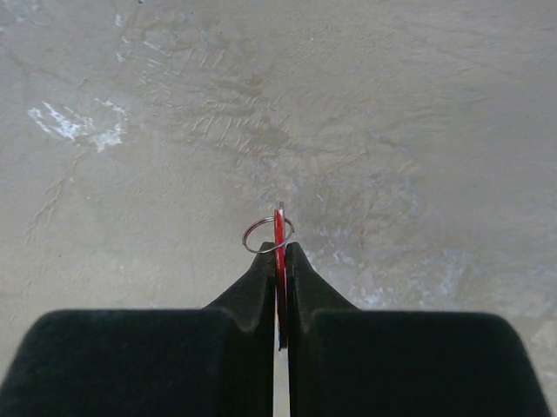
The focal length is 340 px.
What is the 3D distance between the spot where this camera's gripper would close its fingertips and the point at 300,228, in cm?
3.7

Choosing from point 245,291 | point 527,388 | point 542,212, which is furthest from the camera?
point 542,212

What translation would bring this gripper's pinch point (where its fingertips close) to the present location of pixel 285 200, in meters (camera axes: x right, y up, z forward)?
(0.002, 0.023, 0.032)

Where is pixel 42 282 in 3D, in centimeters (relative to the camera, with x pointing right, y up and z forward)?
(-13.4, -3.9, 18.7)

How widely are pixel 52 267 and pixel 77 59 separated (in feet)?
0.360

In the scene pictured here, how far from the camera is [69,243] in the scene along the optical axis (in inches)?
7.19

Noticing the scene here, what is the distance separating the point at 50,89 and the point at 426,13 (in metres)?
0.186

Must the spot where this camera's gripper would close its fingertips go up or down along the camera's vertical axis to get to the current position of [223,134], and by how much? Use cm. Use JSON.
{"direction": "up", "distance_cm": 5.6}

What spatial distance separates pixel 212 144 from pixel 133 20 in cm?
6.7

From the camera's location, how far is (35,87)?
0.164 m

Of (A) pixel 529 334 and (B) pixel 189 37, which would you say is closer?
(B) pixel 189 37

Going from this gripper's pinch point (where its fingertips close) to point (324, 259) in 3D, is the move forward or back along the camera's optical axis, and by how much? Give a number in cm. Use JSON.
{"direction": "forward", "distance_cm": 4.0}

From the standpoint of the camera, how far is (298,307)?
7.9cm

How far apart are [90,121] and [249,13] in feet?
0.308

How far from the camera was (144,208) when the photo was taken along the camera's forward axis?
0.589 ft

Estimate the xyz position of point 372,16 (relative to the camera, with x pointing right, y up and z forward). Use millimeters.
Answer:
(42, 94, 162)

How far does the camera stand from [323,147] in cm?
17.5

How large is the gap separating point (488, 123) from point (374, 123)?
0.060 meters

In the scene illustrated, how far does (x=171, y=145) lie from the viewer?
17.3 cm

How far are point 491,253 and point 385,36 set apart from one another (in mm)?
131

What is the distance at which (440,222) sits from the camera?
187mm

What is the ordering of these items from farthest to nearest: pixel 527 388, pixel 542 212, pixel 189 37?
pixel 542 212, pixel 189 37, pixel 527 388

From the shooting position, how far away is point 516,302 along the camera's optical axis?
0.656 ft

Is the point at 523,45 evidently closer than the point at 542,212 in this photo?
Yes

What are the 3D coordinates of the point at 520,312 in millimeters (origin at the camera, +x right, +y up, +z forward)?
(141, -59, 201)

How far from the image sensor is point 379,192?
0.596ft

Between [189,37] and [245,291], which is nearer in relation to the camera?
[245,291]
